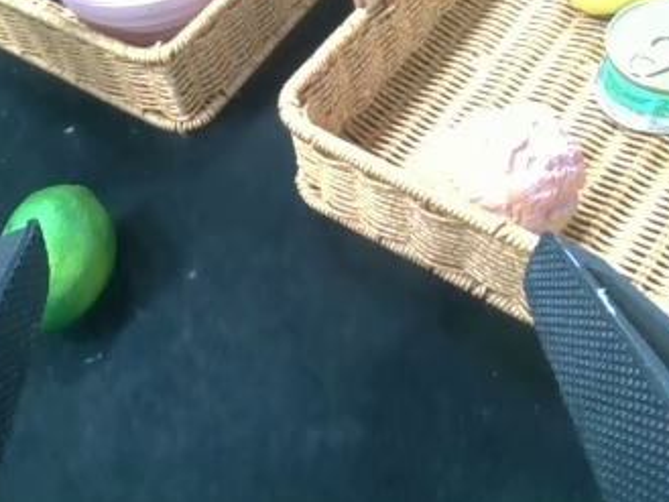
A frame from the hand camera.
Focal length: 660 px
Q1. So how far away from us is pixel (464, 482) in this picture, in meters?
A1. 0.30 m.

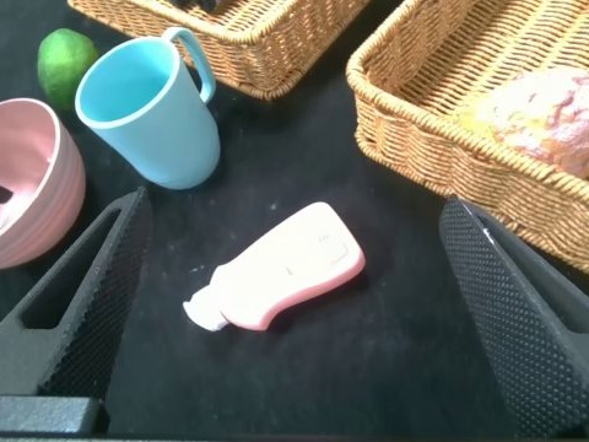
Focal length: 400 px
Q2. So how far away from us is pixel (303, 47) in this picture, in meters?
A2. 0.34 m.

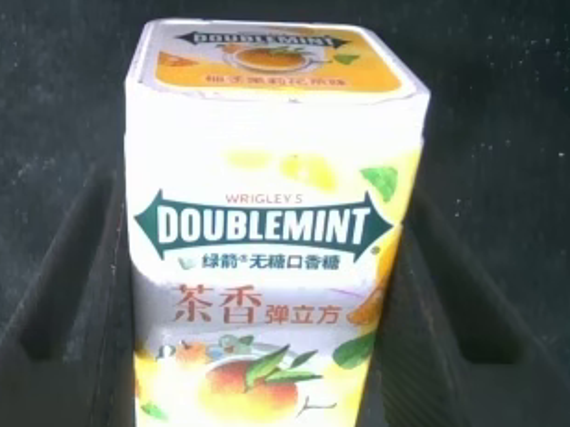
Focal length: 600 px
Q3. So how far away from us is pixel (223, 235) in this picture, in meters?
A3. 0.09 m.

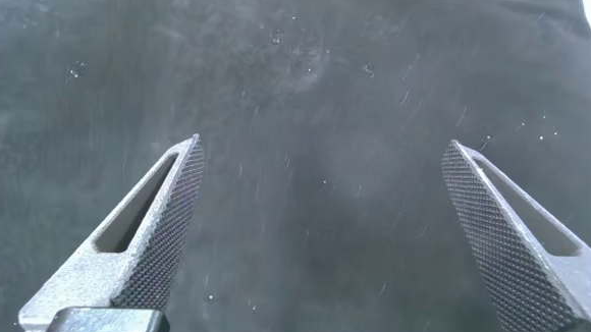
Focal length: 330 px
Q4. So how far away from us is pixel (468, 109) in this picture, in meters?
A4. 0.25 m.

